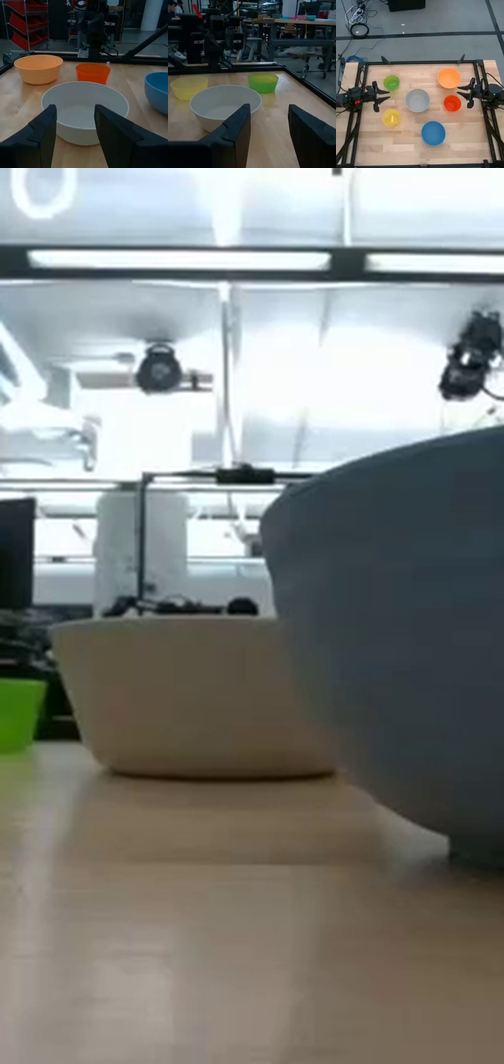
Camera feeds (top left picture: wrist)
**how far to the grey bowl located at (84, 111) from the fingertips
[A] 10.3 inches
[B] 7.2 inches
[C] 14.6 inches**
A

